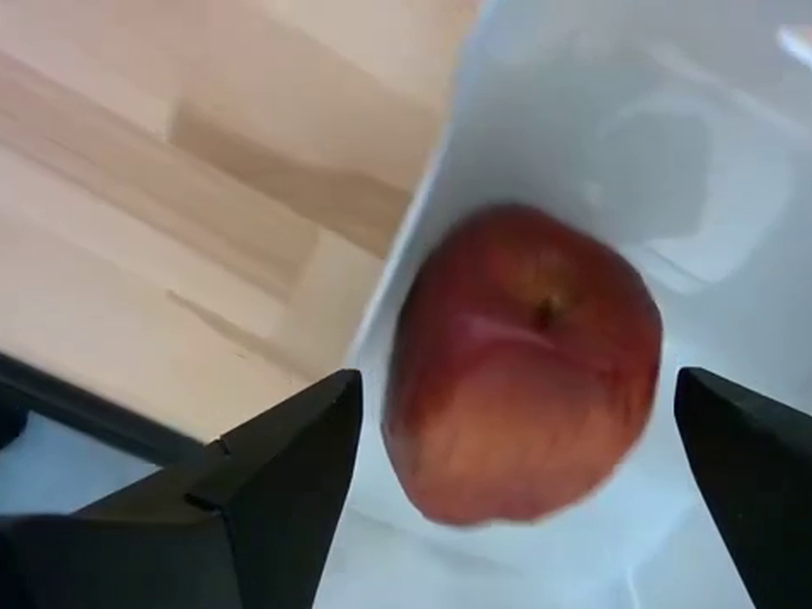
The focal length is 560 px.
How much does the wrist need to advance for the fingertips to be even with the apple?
Still 1.0 centimeters.
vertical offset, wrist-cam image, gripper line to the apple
Approximately 0.6 centimeters up.
